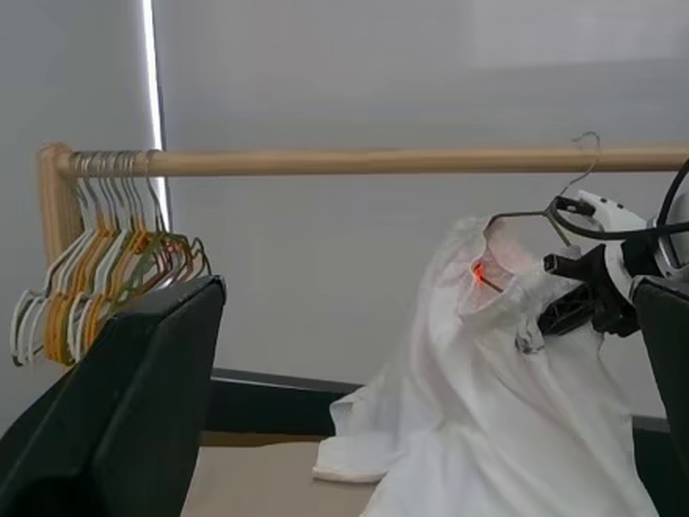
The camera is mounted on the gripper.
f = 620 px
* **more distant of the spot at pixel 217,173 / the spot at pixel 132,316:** the spot at pixel 217,173
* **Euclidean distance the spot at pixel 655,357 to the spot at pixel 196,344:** 73 mm
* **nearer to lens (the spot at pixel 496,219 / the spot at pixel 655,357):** the spot at pixel 655,357
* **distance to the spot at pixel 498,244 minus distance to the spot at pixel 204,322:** 514 mm
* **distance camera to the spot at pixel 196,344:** 91 mm
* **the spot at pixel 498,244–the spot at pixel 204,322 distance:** 543 mm
